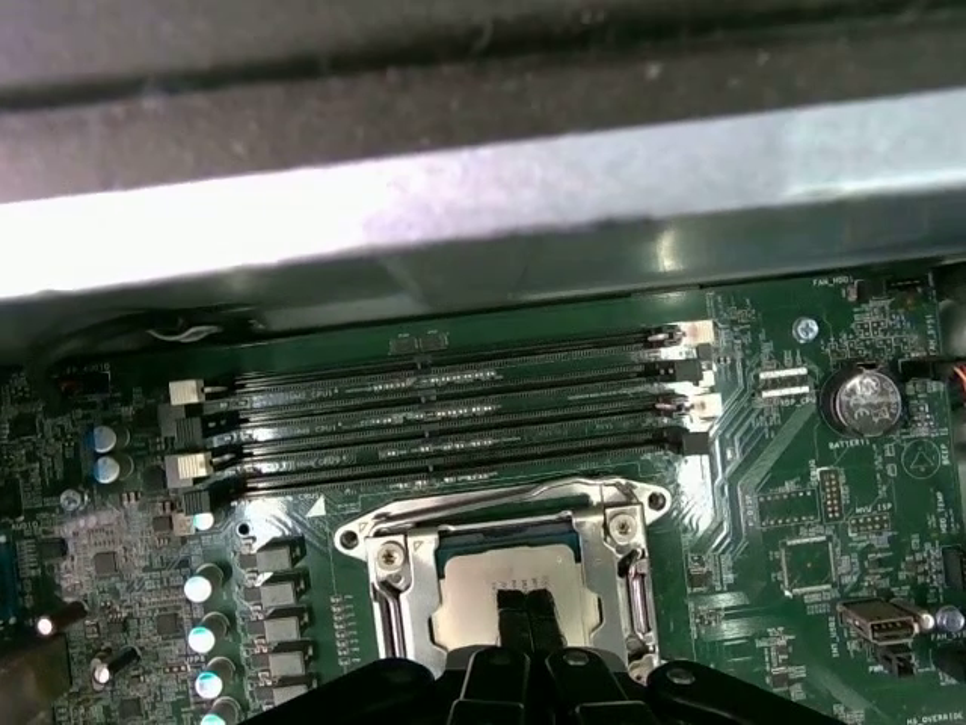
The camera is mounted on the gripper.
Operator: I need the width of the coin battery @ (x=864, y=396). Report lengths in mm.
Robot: Somewhere near 24 millimetres.
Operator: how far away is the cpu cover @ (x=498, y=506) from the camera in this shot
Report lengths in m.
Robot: The camera is 0.180 metres from the cpu cover @ (x=498, y=506).
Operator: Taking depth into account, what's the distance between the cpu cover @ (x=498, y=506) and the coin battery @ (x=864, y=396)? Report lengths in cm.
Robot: 11.5 centimetres or so.
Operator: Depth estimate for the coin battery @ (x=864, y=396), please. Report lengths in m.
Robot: The coin battery @ (x=864, y=396) sits about 0.178 metres away.
